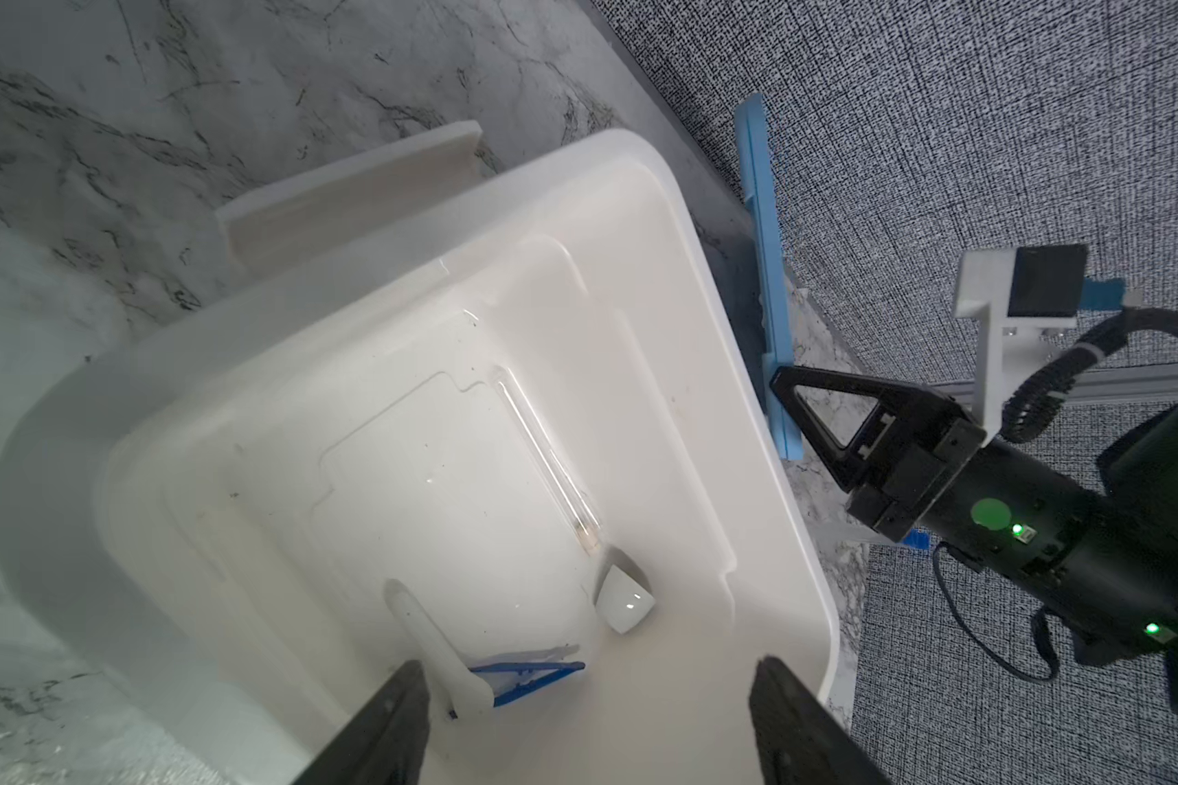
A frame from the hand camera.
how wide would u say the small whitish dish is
Roughly 4.1 centimeters.
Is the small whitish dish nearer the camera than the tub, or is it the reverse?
The tub.
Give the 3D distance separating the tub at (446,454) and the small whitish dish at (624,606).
Roughly 18.4 centimeters.
